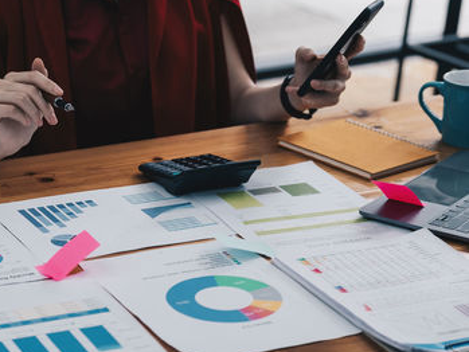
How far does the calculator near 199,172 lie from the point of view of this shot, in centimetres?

163.5

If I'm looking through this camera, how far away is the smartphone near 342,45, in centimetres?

173.1

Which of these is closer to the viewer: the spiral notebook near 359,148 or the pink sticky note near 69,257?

pink sticky note

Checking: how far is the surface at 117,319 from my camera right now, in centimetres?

136.1

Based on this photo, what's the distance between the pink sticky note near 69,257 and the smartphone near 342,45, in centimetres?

50.3

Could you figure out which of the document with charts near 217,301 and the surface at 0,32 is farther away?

surface at 0,32

